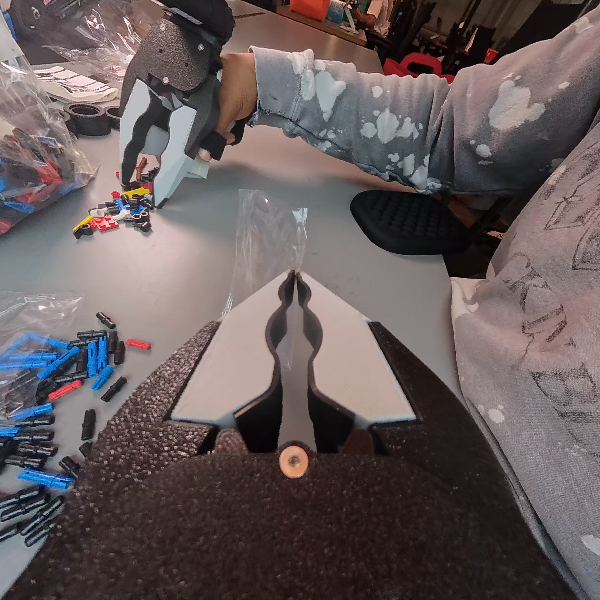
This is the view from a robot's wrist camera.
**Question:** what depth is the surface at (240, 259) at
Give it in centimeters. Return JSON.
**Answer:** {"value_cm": 25.8}

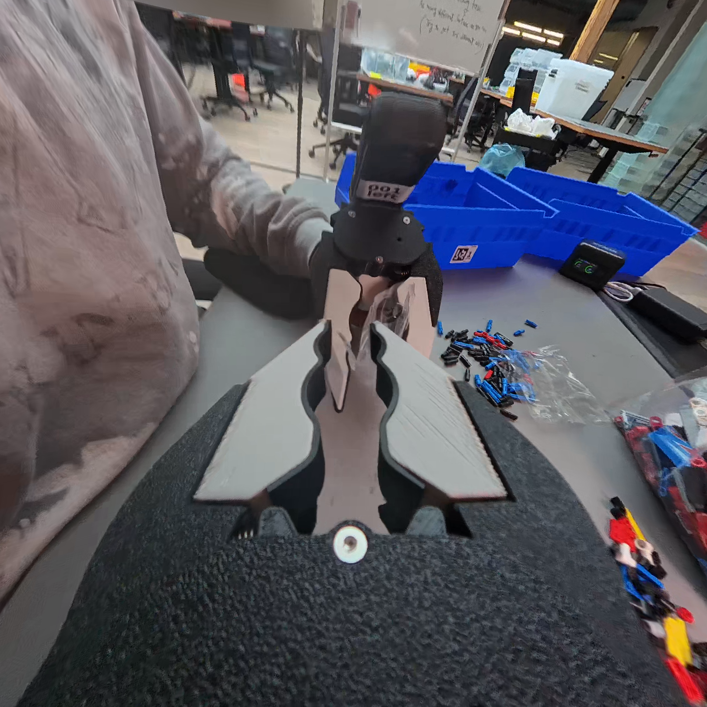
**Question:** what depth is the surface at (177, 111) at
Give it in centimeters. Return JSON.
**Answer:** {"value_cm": 30.7}

